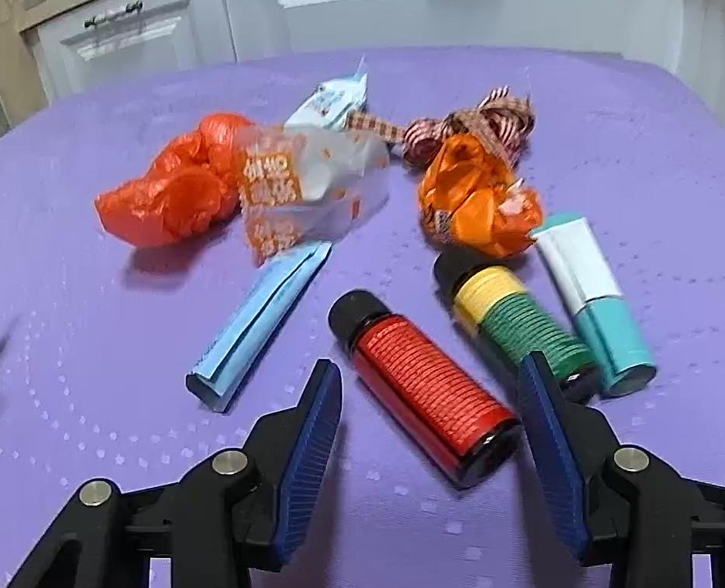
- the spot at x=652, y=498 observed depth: 0.062 m
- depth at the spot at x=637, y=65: 0.337 m
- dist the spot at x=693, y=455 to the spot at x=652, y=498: 0.073 m
